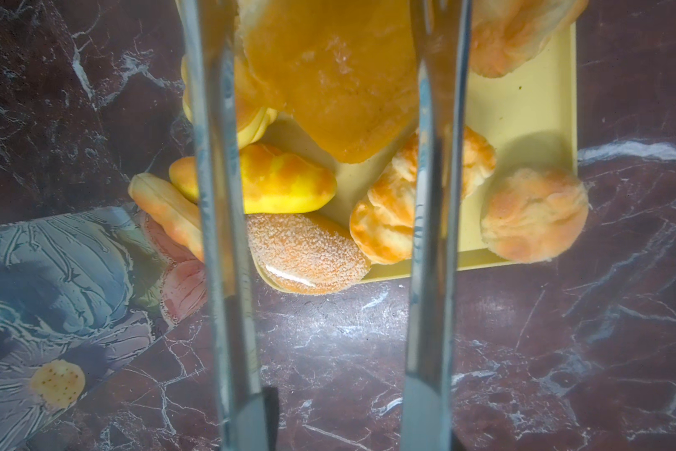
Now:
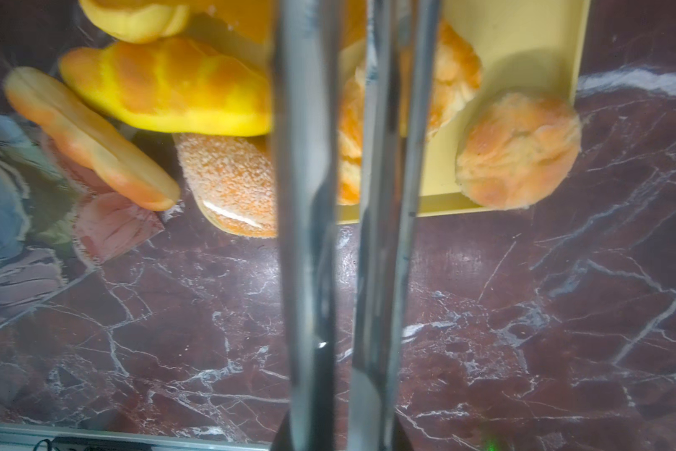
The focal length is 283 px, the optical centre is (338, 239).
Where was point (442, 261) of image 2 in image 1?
[476, 311]
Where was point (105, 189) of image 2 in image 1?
[182, 258]
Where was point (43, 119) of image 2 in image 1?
[158, 211]
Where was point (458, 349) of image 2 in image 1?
[502, 400]
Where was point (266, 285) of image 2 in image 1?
[311, 339]
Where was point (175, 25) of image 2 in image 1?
[258, 135]
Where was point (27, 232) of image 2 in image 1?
[130, 298]
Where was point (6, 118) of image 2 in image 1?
[119, 209]
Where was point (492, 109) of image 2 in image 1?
[507, 182]
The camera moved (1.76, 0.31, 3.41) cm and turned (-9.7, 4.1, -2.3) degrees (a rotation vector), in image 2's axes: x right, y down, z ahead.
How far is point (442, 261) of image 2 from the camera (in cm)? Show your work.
In image 1: (476, 311)
Lens distortion: small
Corrected for the turn = (476, 311) rotated by (9.7, -4.1, 2.3) degrees = (446, 265)
Disparity in x = 446 - 442 = 4 px, too small to triangulate
Estimated depth ≈ 24.1 cm
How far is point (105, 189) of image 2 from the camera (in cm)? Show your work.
In image 1: (182, 258)
Lens distortion: small
Corrected for the turn = (182, 258) rotated by (9.7, -4.1, 2.3) degrees = (154, 203)
Disparity in x = 154 - 105 = 49 px
Pixels from centre = 154 - 338 = -184 px
Depth = (focal length × move right - pixels from centre × move ahead) / disparity = (283 × 1.76 - (-184) × 3.41) / 49 = (498.08 - (-627.44)) / 49 = 1125.52 / 49 = 23.0 cm
